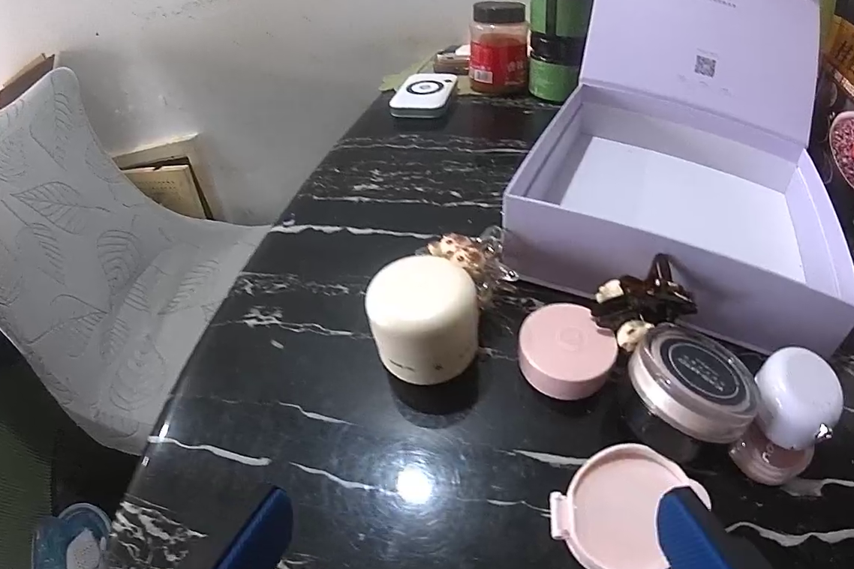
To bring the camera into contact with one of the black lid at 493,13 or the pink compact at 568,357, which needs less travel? the pink compact
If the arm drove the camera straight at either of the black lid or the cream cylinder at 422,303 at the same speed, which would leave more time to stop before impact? the black lid
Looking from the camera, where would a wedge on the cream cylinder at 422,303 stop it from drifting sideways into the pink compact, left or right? right
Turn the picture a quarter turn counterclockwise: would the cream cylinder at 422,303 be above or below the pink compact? below
